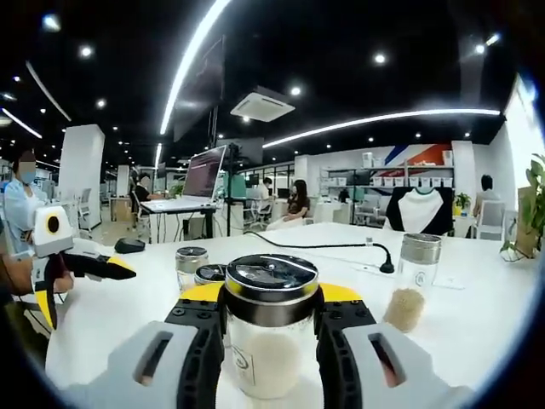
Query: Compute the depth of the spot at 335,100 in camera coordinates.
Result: About 3.01m from the camera.
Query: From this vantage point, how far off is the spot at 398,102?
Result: Close to 2.51m.
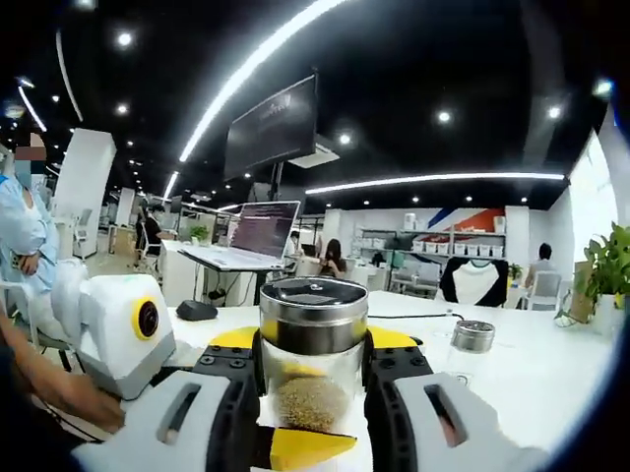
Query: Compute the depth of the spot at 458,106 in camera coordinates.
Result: About 1.78m from the camera.
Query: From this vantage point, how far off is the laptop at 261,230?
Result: Close to 0.80m.
